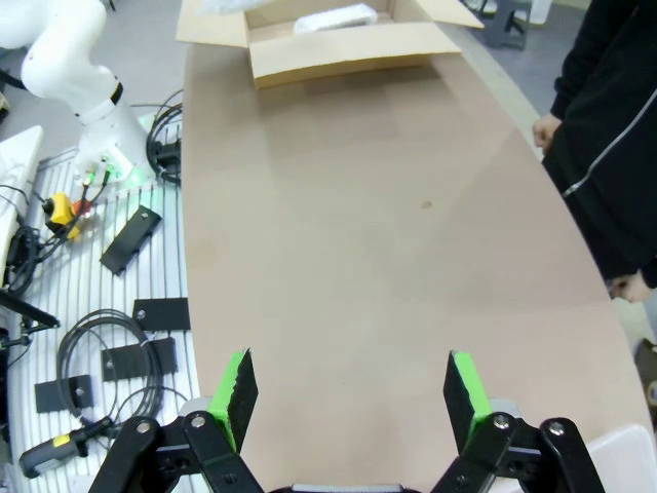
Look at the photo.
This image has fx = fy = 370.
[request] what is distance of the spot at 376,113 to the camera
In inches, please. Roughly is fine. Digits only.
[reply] 24
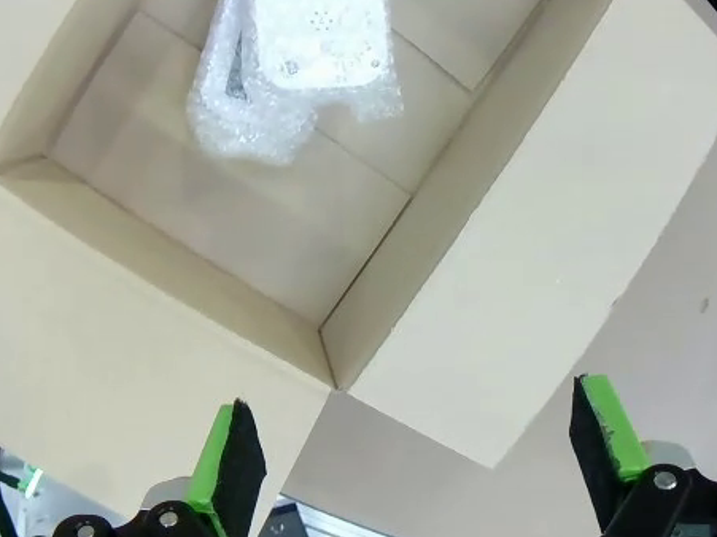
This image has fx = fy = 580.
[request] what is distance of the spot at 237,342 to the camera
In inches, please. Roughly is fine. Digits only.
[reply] 13
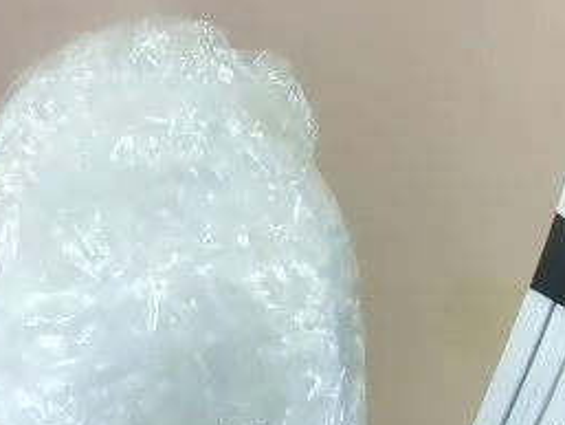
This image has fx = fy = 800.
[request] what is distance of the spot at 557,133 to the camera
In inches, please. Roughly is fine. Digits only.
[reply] 17
